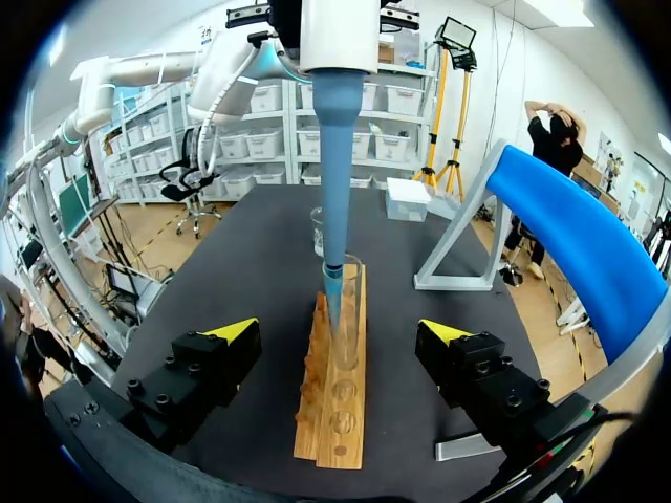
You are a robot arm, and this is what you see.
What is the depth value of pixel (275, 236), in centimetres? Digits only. 48.4
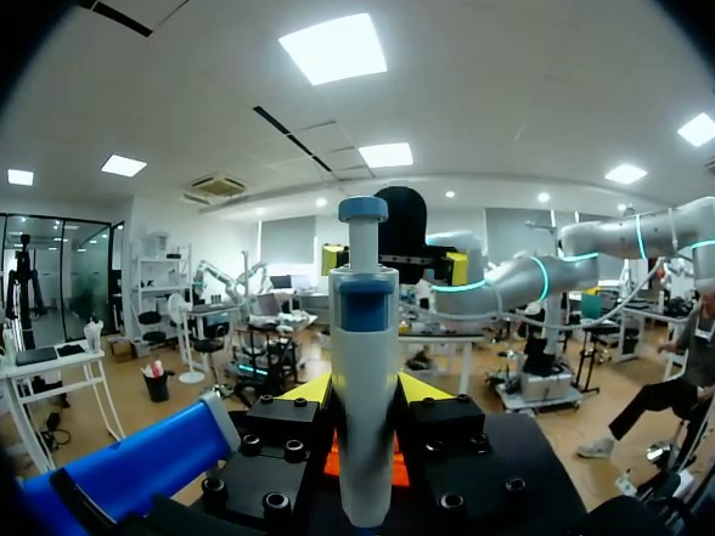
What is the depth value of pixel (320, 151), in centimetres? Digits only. 288.6
